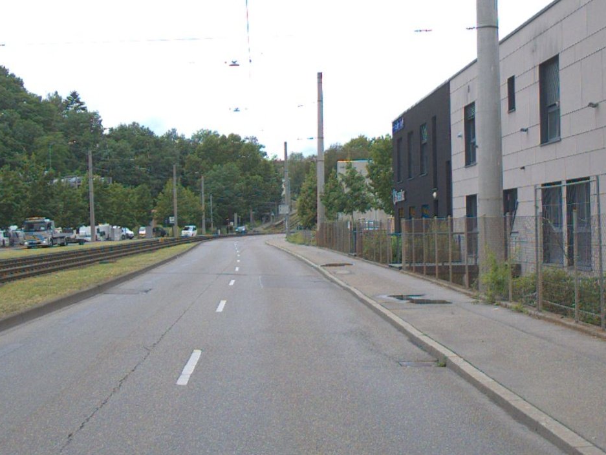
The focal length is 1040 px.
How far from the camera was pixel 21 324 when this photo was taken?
53.6 feet

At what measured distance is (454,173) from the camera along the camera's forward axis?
146 feet

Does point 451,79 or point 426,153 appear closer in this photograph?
point 451,79

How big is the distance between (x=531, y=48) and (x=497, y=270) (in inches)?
546

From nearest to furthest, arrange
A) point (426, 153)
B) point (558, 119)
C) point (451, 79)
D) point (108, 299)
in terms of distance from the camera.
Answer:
point (108, 299), point (558, 119), point (451, 79), point (426, 153)

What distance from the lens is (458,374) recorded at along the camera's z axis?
11586mm

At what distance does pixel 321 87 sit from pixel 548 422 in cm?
7111

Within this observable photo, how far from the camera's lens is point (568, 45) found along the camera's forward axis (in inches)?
1134

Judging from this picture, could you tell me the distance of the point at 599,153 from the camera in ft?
87.0

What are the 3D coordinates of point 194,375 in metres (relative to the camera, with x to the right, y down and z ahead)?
(-1.16, 1.51, 11.16)

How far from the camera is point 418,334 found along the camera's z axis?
15410 mm

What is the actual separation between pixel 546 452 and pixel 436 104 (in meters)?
41.7

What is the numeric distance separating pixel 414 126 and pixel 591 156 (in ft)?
91.2

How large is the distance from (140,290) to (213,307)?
5872 mm

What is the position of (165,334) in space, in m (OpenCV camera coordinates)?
(-2.00, 1.49, 15.21)

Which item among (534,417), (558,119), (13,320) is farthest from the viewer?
(558,119)

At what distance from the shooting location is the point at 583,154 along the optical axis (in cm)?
2768

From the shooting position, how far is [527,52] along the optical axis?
108 ft

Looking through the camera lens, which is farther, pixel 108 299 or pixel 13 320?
pixel 108 299

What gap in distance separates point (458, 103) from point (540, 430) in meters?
36.1

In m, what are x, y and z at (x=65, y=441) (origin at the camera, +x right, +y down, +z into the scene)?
(-1.76, 1.51, 7.71)

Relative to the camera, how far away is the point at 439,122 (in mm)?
47610
